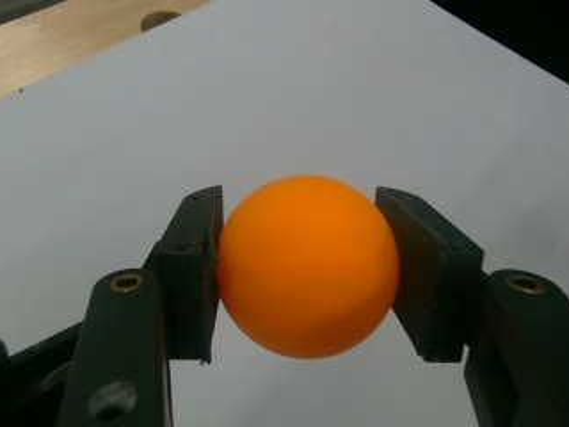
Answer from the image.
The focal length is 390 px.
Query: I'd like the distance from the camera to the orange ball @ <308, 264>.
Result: 79 millimetres
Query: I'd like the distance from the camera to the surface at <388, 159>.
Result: 308 millimetres
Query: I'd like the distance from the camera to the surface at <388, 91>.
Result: 348 millimetres
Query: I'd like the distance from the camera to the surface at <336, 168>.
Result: 293 millimetres
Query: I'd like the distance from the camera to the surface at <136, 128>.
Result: 273 millimetres
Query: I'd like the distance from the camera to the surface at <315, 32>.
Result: 369 millimetres
